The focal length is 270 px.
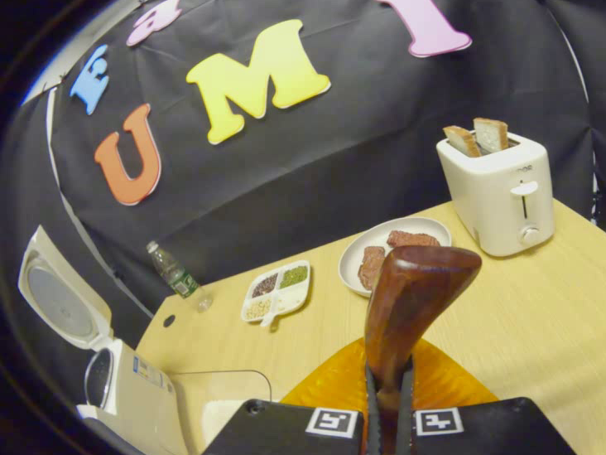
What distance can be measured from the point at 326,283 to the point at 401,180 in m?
0.345

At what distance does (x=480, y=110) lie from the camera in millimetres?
487

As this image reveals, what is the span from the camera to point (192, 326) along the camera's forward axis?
0.598 meters

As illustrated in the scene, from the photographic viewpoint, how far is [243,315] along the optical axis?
0.498 metres

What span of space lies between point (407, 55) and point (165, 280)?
843 mm

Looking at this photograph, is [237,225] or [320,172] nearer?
[320,172]

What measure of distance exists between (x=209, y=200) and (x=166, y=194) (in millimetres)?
171

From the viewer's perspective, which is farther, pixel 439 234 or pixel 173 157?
pixel 173 157

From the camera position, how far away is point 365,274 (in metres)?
0.419

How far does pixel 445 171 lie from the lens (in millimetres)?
386

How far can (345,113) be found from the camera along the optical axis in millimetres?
577

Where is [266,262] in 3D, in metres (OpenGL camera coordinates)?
(-0.113, -0.114, -0.782)

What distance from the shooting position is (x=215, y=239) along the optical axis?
0.786 meters

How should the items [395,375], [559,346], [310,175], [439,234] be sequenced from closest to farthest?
[395,375]
[559,346]
[439,234]
[310,175]

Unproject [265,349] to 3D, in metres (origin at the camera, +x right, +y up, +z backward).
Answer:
(-0.076, -0.222, -0.398)

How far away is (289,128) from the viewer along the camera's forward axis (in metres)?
0.622

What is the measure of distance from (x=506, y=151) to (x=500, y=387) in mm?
313
